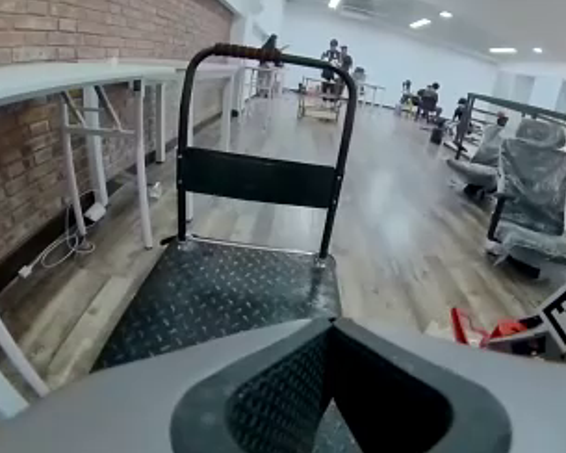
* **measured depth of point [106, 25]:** 1.11 m
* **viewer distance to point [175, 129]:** 2.34 m
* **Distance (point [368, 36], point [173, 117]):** 4.09 m
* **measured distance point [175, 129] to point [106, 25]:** 1.25 m
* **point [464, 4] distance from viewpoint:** 2.62 m
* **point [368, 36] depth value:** 4.25 m
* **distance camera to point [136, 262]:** 1.13 m
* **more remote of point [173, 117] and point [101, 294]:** Point [173, 117]
